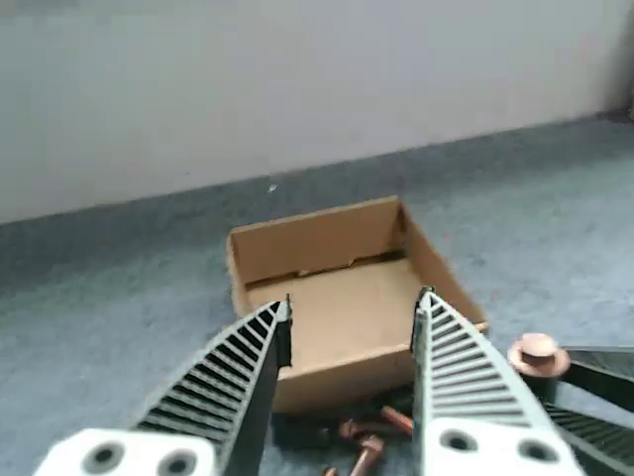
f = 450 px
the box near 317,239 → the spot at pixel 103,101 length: 26 cm
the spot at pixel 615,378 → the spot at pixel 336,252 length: 24 cm
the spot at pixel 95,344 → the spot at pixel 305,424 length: 19 cm
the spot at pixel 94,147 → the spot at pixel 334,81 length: 26 cm
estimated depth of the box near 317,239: 38 cm
